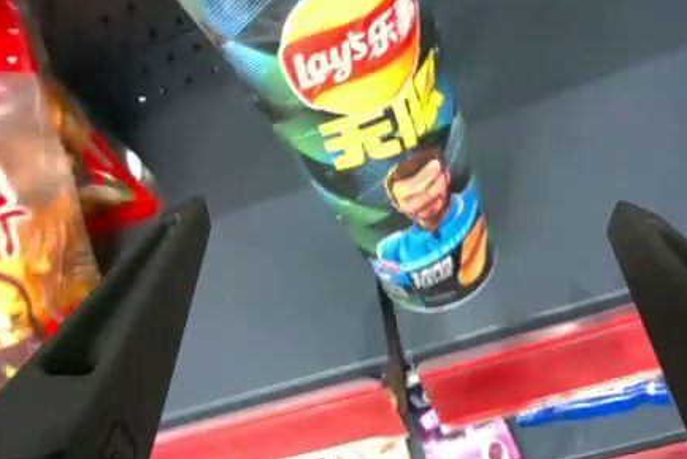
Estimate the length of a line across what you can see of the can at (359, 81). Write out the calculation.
Real span ≈ 5.9 cm
Edge pixels: (281, 139), (433, 28)
Span in the image = √((433 - 281)² + (139 - 28)²) = 188 px
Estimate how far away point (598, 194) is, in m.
0.27
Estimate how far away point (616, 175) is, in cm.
27.4
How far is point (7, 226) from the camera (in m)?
0.31
